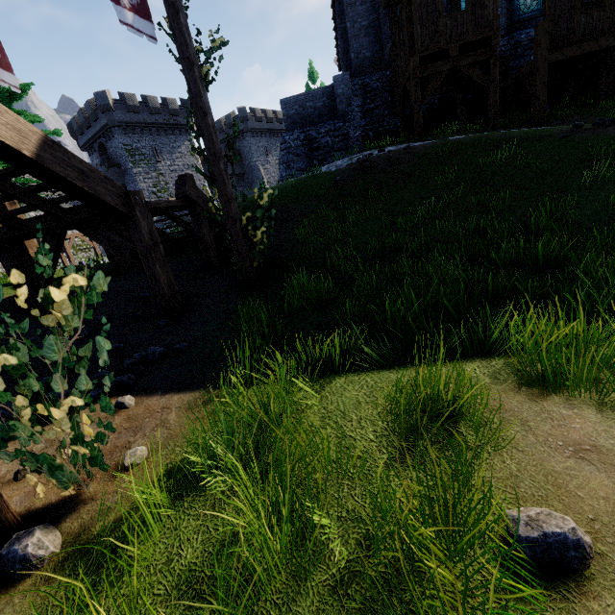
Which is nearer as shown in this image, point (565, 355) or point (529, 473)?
point (529, 473)

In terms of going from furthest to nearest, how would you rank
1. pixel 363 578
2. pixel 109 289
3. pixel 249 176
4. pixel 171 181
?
pixel 249 176 → pixel 171 181 → pixel 109 289 → pixel 363 578

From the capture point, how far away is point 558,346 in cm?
254

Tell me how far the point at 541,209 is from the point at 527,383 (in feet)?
19.3

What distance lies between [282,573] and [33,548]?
160 centimetres

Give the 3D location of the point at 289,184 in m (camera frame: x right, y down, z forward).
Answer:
(-0.71, -4.92, 12.26)

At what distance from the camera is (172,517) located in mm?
2045

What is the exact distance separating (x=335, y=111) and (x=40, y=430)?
69.2 feet

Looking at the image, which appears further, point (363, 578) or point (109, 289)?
point (109, 289)

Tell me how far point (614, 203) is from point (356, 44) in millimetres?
17783

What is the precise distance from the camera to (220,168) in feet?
22.0

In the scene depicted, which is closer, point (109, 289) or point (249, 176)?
point (109, 289)

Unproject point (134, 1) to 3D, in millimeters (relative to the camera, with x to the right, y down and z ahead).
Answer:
(-3618, -6384, 6414)

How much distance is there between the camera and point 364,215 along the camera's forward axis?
31.6 ft

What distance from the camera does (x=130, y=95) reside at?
34219mm

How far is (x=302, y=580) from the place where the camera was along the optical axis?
5.05 feet

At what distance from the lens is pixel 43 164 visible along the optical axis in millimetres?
4254

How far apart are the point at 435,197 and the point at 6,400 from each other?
390 inches

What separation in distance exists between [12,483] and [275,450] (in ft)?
7.92

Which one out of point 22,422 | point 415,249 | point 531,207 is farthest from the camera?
point 531,207

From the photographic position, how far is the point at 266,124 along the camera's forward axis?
50531mm

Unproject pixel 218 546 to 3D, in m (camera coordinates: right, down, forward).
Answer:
(-0.52, 1.40, 1.80)

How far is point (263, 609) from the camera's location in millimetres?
1461
